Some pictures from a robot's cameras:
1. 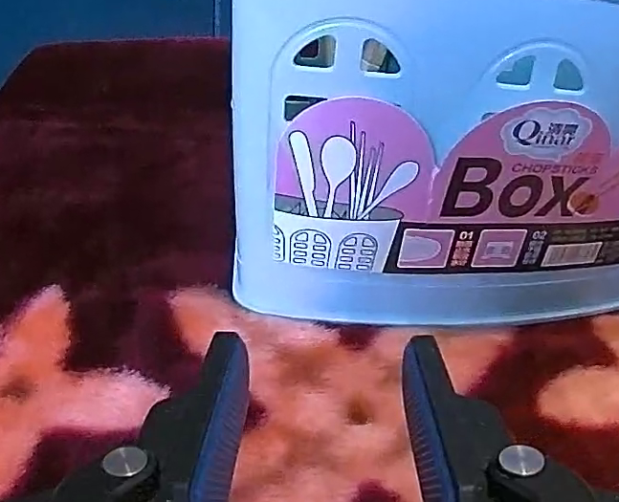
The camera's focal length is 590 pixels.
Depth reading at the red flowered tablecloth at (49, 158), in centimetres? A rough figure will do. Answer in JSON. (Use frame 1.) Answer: {"estimate_cm": 30}
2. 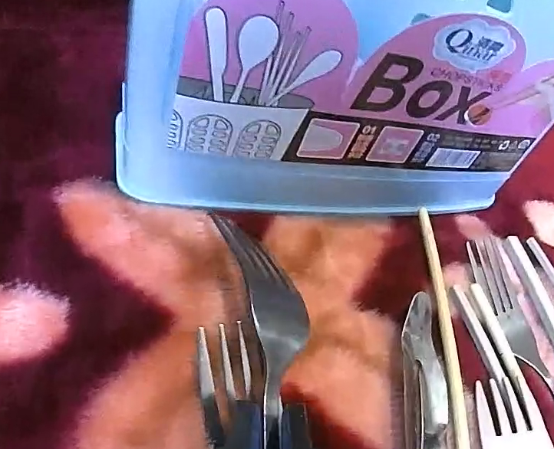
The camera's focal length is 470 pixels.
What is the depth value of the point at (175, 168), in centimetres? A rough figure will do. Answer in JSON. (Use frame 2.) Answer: {"estimate_cm": 16}
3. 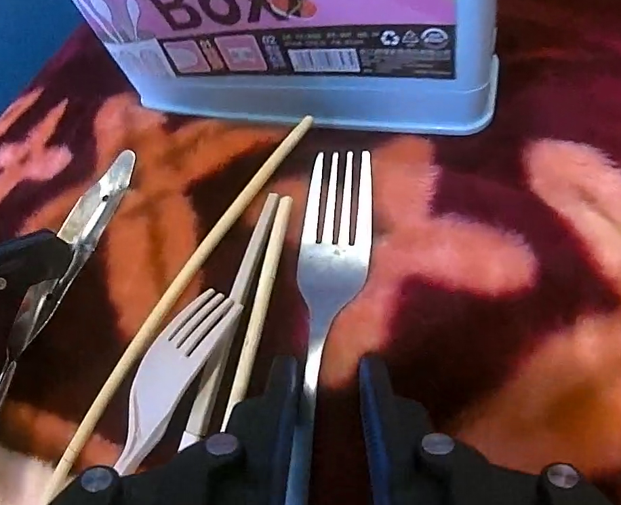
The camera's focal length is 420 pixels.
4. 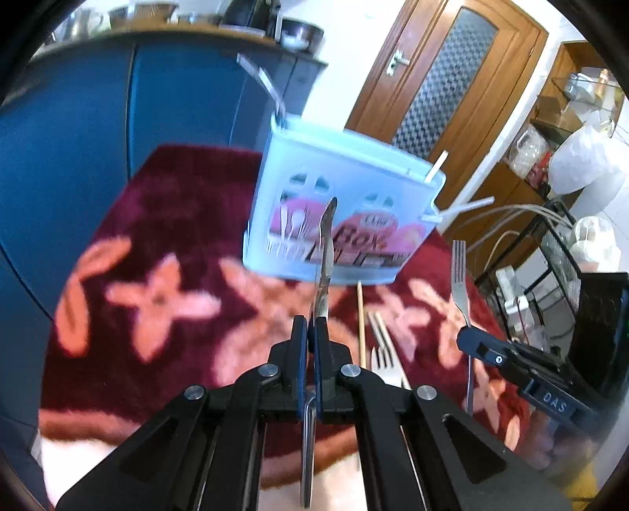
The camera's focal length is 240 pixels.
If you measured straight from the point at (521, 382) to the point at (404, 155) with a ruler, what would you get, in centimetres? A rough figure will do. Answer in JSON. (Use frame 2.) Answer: {"estimate_cm": 10}
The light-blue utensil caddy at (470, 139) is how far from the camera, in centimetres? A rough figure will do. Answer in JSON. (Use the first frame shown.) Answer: {"estimate_cm": 18}
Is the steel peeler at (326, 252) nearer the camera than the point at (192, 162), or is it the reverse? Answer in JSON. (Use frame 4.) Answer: {"estimate": "steel peeler at (326, 252)"}
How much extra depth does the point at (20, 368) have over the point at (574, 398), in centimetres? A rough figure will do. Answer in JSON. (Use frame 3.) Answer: {"estimate_cm": 5}
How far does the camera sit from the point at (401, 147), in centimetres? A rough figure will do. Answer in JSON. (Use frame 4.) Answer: {"estimate_cm": 134}
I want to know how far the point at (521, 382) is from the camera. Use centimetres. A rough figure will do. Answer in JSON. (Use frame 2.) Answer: {"estimate_cm": 15}
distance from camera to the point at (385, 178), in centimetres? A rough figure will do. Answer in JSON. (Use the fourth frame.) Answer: {"estimate_cm": 18}
